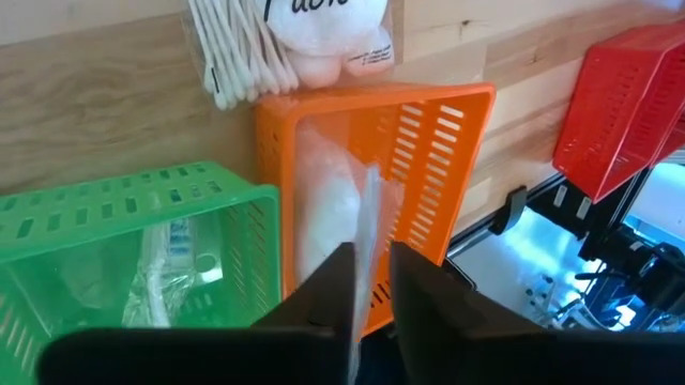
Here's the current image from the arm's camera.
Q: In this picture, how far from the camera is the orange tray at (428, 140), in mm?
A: roughly 199mm
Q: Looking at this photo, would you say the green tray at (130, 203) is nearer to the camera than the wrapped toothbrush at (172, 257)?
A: yes
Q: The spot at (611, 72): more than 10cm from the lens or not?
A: yes
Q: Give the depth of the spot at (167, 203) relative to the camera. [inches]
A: roughly 5in
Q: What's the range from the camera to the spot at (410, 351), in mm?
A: roughly 80mm
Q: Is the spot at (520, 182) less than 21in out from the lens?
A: yes
